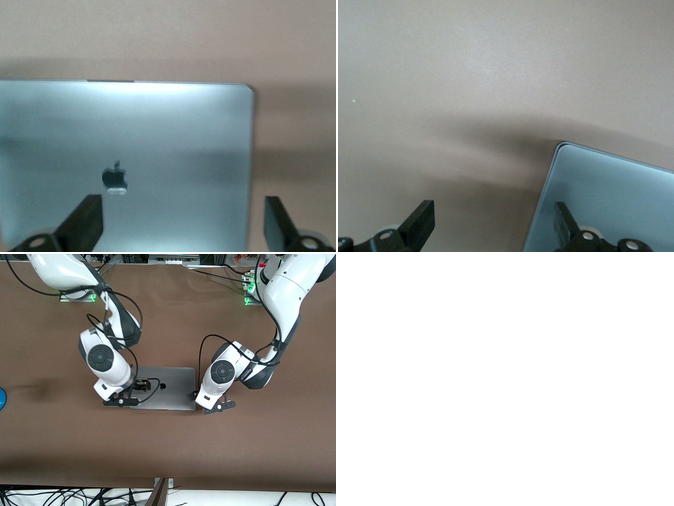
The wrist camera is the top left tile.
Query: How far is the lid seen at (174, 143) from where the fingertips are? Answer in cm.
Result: About 15.4 cm from the lid seen at (174, 143).
